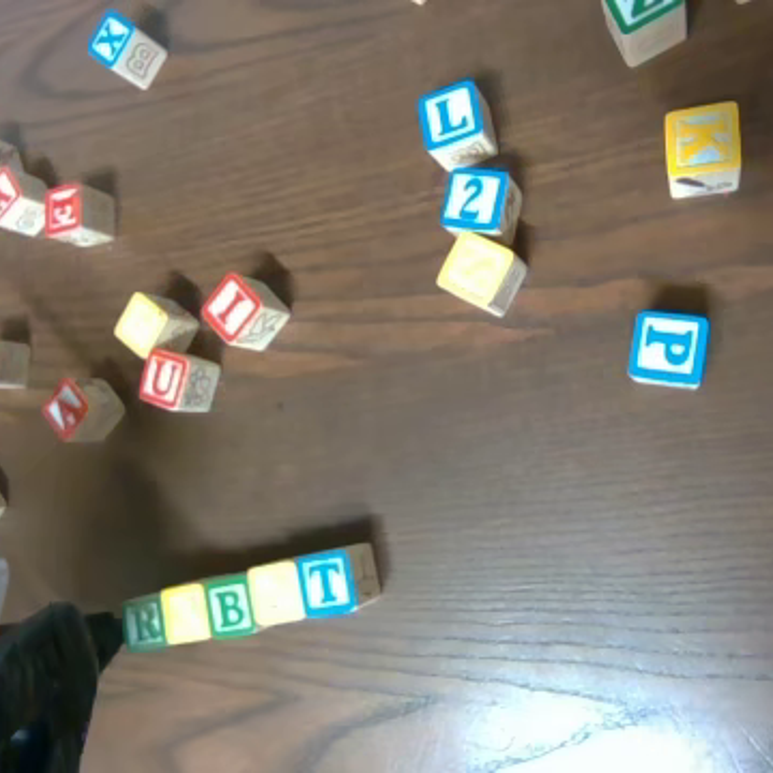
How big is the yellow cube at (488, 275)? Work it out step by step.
Real size ≈ 3.7 cm
Edges: (450, 256), (517, 289)
Apparent size = sqrt((517 - 450)^2 + (289 - 256)^2) = 75 px
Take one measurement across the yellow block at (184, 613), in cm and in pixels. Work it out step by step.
Real size ≈ 2.9 cm
Edges: (181, 587), (189, 641)
Apparent size = sqrt((189 - 181)^2 + (641 - 587)^2) = 55 px
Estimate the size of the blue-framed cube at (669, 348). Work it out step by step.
Real size ≈ 3.0 cm
Edges: (631, 344), (704, 353)
Apparent size = sqrt((704 - 631)^2 + (353 - 344)^2) = 74 px
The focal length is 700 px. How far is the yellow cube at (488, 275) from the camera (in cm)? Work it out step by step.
Depth = focal length * real size / apparent size = 700 * 3.7 / 75 = 34.5 cm
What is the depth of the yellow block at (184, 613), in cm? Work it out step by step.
Depth = focal length * real size / apparent size = 700 * 2.9 / 55 = 36.9 cm
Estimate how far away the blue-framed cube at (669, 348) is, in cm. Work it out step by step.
Depth = focal length * real size / apparent size = 700 * 3.0 / 74 = 28.4 cm
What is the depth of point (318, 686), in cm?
38.1
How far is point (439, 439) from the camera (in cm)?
36.7
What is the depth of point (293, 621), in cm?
35.6
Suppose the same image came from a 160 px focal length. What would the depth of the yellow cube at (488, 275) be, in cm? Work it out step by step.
Depth = focal length * real size / apparent size = 160 * 3.7 / 75 = 7.9 cm
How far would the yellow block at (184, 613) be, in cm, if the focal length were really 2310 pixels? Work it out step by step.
Depth = focal length * real size / apparent size = 2310 * 2.9 / 55 = 121.8 cm
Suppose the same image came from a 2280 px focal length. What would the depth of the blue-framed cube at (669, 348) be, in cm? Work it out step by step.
Depth = focal length * real size / apparent size = 2280 * 3.0 / 74 = 92.4 cm
